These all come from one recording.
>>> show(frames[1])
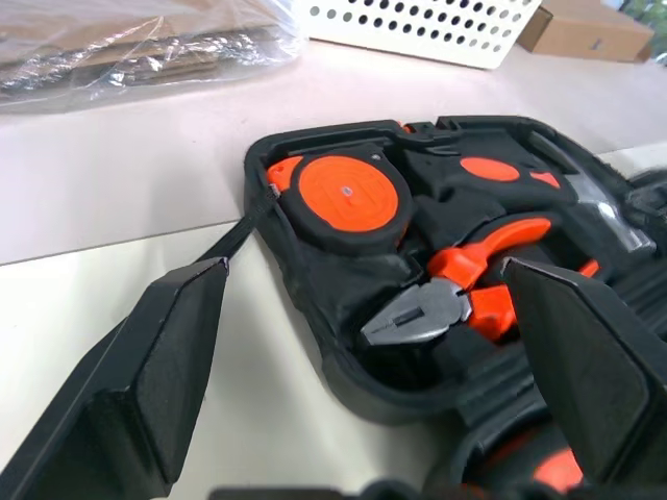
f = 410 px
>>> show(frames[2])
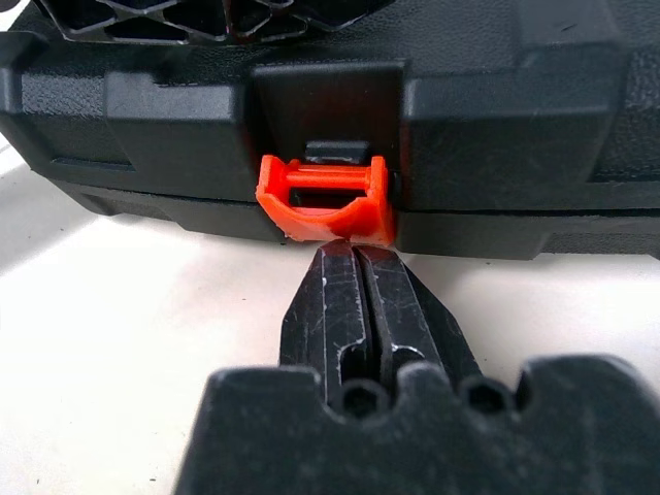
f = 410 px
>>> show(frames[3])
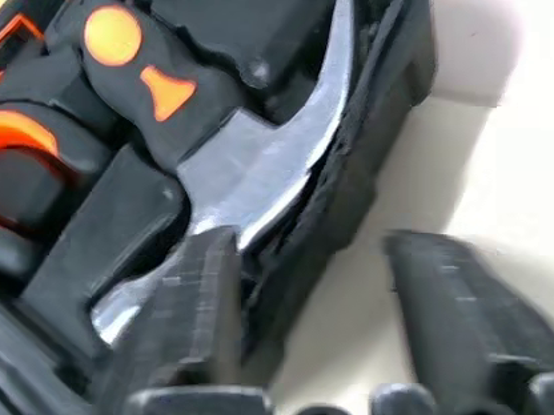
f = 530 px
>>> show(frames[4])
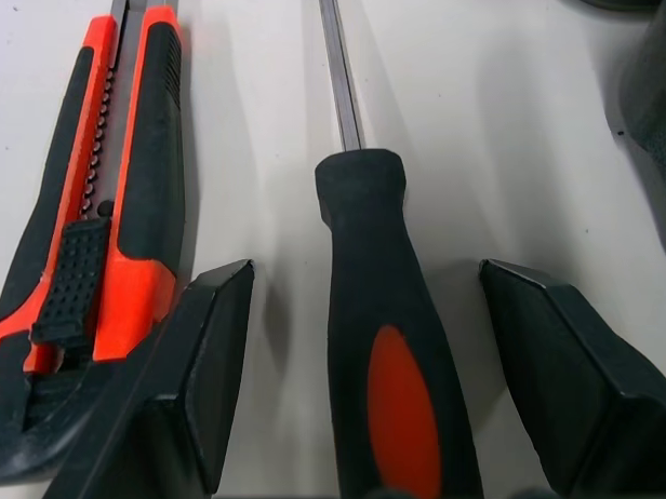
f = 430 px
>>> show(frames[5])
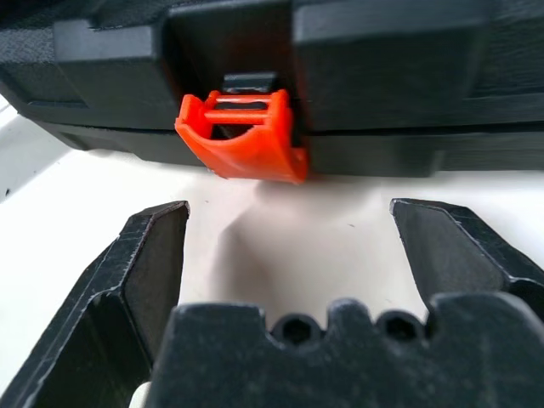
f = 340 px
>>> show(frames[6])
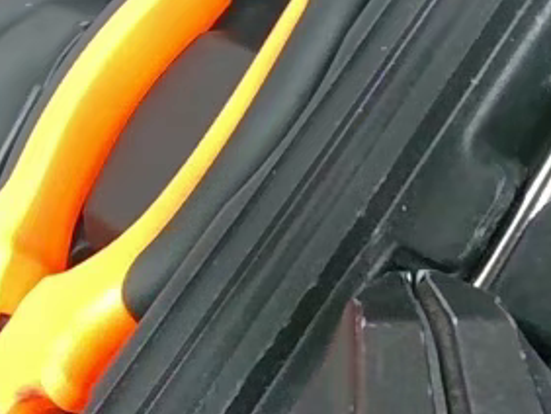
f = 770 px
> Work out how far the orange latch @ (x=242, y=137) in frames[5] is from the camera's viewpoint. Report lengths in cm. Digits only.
7.8
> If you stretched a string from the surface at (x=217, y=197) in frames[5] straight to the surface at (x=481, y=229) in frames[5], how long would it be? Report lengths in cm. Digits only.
8.9
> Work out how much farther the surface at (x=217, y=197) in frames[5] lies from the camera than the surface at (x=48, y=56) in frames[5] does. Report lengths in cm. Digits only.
3.7
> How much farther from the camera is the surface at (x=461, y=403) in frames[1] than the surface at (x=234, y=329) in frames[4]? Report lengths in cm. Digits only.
4.7
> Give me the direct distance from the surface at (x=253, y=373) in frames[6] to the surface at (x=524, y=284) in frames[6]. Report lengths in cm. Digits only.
3.8
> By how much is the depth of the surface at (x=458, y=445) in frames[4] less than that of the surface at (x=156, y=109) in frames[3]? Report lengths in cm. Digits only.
8.1
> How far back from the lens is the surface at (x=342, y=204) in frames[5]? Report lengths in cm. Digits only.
11.5
